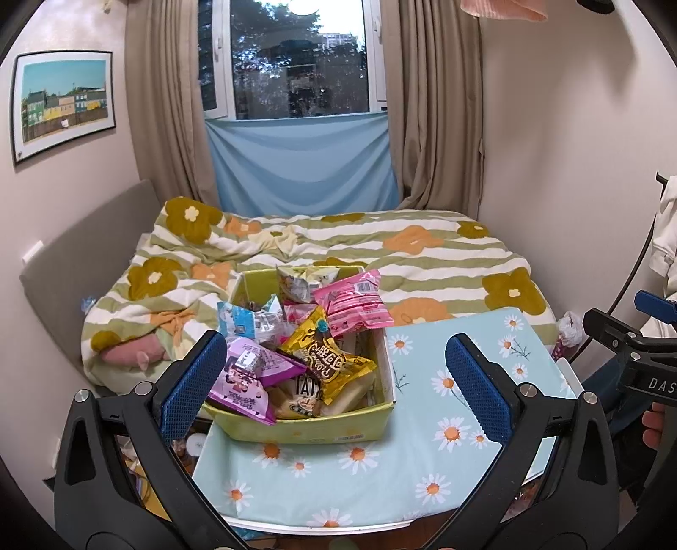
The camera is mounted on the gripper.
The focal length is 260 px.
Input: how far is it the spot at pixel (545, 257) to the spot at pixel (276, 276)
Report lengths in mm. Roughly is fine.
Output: 1197
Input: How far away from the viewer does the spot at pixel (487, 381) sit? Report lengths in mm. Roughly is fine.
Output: 74
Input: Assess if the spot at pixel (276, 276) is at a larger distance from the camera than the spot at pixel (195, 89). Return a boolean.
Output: false
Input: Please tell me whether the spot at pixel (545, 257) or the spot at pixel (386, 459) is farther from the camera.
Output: spot at pixel (545, 257)
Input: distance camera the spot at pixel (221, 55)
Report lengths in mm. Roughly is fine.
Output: 1133
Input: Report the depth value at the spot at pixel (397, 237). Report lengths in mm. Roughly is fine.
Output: 1152
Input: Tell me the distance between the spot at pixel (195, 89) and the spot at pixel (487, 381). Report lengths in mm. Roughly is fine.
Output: 1651
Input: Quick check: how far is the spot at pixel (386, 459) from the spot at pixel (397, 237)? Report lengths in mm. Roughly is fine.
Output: 967
